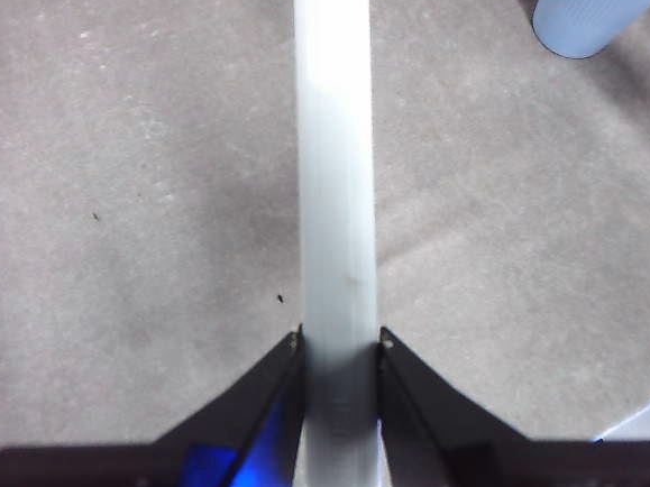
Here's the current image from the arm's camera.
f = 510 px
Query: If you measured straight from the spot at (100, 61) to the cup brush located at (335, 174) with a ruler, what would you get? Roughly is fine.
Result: 311 mm.
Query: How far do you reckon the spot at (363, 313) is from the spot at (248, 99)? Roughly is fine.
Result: 271 mm.
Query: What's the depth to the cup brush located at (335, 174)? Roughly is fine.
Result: 115 mm.
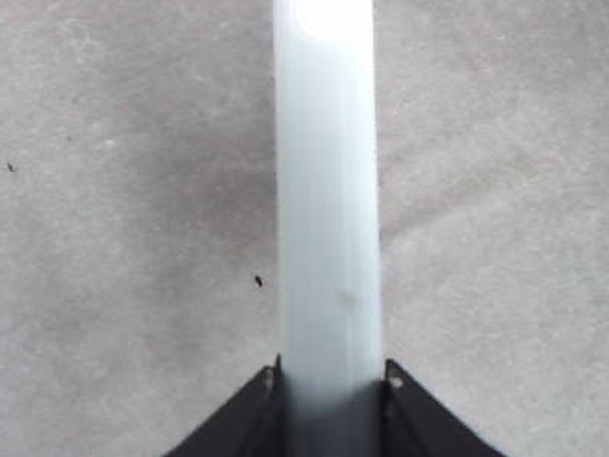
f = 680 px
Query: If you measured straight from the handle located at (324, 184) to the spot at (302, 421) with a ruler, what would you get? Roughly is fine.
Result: 40 mm.
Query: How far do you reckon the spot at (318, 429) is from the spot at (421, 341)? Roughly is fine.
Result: 197 mm.
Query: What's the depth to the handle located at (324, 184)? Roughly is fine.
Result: 115 mm.
